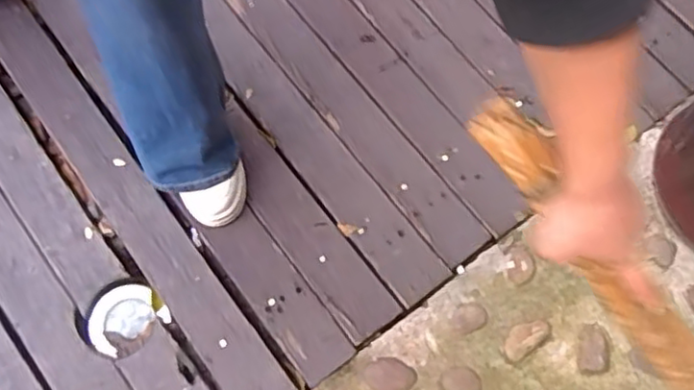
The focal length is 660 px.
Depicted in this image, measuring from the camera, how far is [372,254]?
3.260ft

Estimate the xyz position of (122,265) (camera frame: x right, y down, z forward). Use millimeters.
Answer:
(-340, 107, 998)

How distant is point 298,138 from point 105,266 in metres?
0.353

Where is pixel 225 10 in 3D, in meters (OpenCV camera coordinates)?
(-0.210, -0.319, 1.138)

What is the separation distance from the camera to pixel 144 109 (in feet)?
2.648

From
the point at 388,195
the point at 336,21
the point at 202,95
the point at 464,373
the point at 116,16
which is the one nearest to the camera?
the point at 116,16

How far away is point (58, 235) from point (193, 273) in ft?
0.720

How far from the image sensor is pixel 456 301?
3.174ft

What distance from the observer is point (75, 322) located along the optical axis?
970mm

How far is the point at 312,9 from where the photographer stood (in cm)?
114.5

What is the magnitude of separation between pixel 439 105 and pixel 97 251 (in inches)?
23.23

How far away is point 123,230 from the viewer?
1.017 meters

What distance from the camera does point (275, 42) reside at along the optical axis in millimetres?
1120

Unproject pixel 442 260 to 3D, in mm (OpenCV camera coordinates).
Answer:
(143, 99, 990)

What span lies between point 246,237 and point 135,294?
18.4 cm

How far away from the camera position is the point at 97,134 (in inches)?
41.94

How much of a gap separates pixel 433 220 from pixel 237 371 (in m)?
0.365

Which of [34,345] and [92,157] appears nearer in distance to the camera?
[34,345]

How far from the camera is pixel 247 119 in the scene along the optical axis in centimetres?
107.0

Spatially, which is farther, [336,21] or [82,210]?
[336,21]

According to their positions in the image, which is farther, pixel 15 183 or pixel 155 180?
pixel 15 183

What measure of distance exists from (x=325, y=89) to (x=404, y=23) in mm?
188

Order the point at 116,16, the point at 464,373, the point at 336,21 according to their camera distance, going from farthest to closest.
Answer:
the point at 336,21 → the point at 464,373 → the point at 116,16
